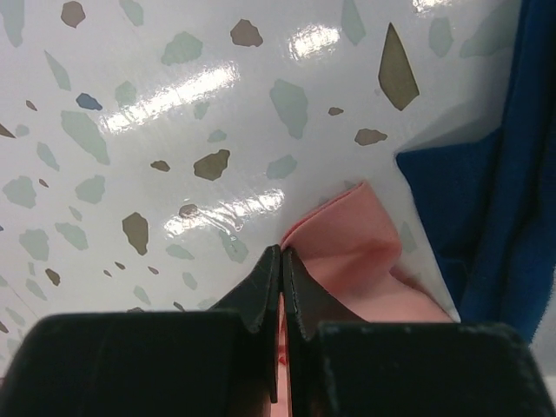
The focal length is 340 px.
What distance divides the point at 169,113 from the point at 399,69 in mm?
87

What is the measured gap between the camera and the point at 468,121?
0.117 meters

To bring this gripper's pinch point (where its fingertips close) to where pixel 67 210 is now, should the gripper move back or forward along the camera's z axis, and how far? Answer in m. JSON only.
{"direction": "forward", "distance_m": 0.021}

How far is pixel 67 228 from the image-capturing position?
0.177m

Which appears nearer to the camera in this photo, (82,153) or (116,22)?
(116,22)

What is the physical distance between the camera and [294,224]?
150mm

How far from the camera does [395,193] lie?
13.5 centimetres

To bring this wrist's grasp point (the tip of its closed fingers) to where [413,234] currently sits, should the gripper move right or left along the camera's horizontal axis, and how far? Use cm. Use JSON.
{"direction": "right", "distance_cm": 5.5}

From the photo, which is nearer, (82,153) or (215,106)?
(215,106)

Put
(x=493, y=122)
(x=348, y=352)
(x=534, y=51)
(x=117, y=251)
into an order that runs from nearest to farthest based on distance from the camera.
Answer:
(x=348, y=352), (x=534, y=51), (x=493, y=122), (x=117, y=251)

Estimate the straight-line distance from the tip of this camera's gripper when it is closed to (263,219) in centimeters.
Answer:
1.8

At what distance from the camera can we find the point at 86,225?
0.173m

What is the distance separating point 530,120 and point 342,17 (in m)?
0.063

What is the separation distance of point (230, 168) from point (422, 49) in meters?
0.082

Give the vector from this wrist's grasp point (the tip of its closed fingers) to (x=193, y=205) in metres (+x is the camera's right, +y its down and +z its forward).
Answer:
(-0.040, -0.022, 0.006)

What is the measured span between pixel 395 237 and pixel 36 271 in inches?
7.90

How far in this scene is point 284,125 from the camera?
0.130m

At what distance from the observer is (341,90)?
4.72 inches

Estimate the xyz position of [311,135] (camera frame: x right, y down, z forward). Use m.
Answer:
(0.010, -0.030, 0.130)

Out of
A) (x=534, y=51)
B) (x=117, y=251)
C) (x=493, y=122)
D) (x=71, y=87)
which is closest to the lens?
(x=534, y=51)

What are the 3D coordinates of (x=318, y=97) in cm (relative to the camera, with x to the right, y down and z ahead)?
(1.2, -4.2, 12.2)

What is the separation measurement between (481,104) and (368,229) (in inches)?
2.39

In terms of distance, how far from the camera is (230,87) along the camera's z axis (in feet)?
0.414

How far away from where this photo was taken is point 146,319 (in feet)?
0.111

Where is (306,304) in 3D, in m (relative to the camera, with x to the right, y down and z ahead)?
(0.005, 0.022, 0.085)

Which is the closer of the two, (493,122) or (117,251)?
(493,122)

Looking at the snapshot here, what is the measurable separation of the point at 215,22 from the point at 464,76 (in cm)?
8.6
